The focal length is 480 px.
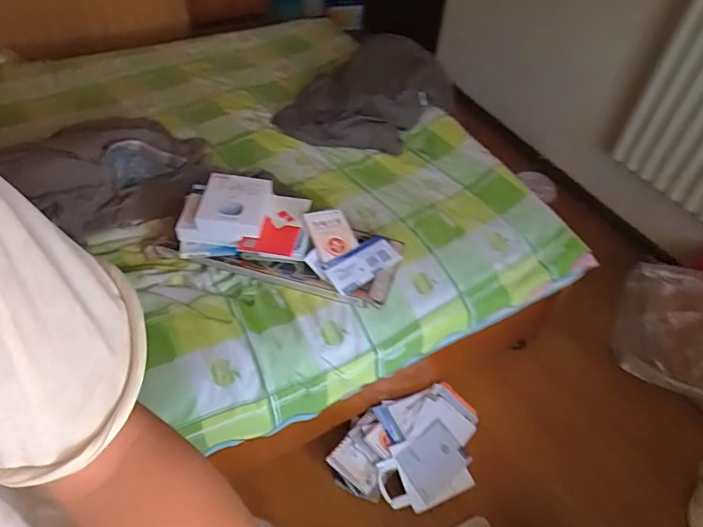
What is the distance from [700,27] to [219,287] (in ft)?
5.810

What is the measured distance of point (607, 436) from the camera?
59.56 inches

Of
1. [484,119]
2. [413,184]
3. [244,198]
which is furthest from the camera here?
[484,119]

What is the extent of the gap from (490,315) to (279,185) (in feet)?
2.490

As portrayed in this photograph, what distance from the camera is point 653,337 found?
160.7 centimetres

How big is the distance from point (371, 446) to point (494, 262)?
25.10 inches

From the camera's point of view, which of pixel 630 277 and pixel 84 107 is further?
pixel 84 107

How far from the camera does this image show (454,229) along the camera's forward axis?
4.775 feet

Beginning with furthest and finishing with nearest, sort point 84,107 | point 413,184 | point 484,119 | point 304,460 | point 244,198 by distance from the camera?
point 484,119, point 84,107, point 413,184, point 304,460, point 244,198

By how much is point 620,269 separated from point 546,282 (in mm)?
550

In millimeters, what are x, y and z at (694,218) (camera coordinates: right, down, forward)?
(1227, -163, 1692)

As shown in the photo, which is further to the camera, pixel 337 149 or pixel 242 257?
pixel 337 149

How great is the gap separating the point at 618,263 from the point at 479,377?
26.98 inches

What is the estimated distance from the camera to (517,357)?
1687 millimetres

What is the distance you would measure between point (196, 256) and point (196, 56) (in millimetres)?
1090

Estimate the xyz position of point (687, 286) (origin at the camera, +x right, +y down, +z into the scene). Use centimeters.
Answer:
(115.9, 7.7, 163.1)

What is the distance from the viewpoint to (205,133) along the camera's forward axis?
1.704m

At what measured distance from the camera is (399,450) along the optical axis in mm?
1375

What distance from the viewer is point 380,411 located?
1454 millimetres

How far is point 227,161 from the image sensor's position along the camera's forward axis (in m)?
1.600

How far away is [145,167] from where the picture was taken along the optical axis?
1.447 metres

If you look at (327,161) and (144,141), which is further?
(327,161)

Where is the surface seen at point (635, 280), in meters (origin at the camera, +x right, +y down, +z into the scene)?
(1.021, 0.062, 1.703)
